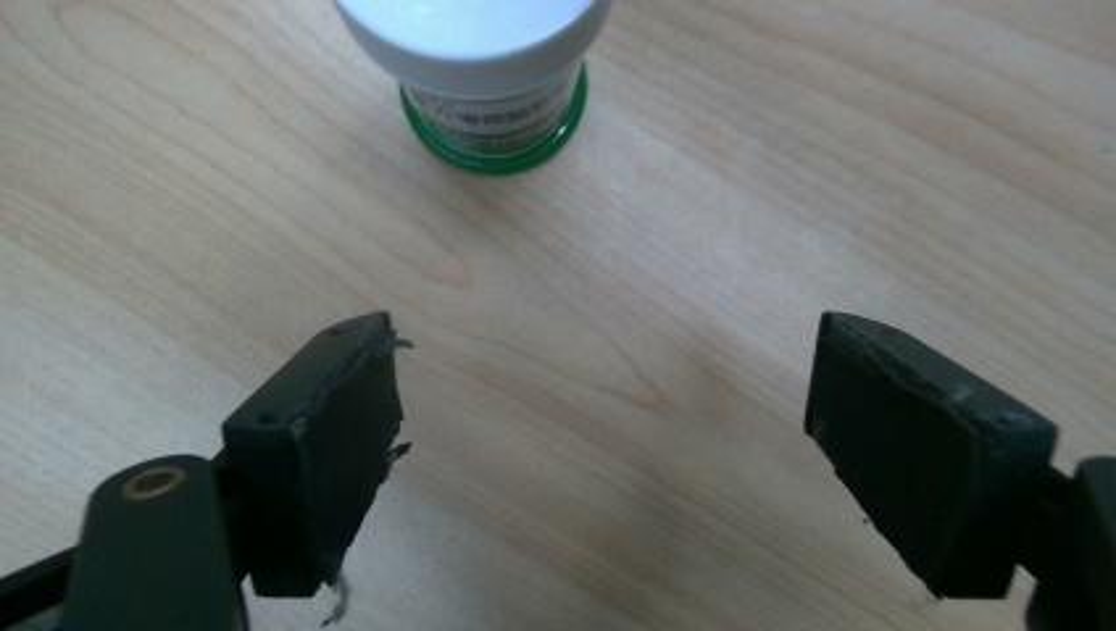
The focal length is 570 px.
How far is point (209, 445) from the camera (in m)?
0.117
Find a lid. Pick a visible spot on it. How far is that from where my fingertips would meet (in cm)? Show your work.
Where the fingertips would meet: at (602, 348), depth ~ 11.2 cm
Lid: at (469, 48), depth ~ 6.8 cm
Forward = object depth - fingertip depth = 6.8 - 11.2 = -4.4 cm
Right of the fingertips ~ -1.9 cm
Down from the fingertips ~ -3.8 cm
Total distance = sqrt(forward**2 + right**2 + down**2) = sqrt((-4.4)**2 + (-1.9)**2 + (-3.8)**2) = 6.1 cm
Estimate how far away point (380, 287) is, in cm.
11.9
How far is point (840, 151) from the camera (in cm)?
12.4
